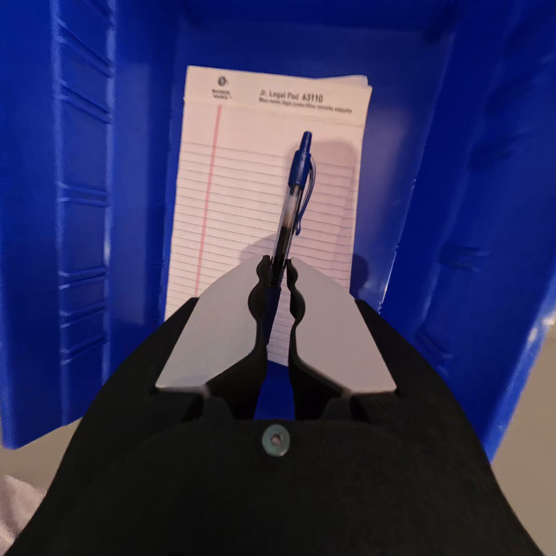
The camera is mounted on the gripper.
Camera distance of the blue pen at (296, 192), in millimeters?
Close to 130 millimeters.
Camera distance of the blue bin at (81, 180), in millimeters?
Close to 124 millimeters.
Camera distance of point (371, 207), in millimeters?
Close to 166 millimeters.
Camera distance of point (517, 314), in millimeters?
Close to 79 millimeters.
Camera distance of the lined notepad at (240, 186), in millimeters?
Close to 178 millimeters.
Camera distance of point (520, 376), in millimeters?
Close to 77 millimeters.
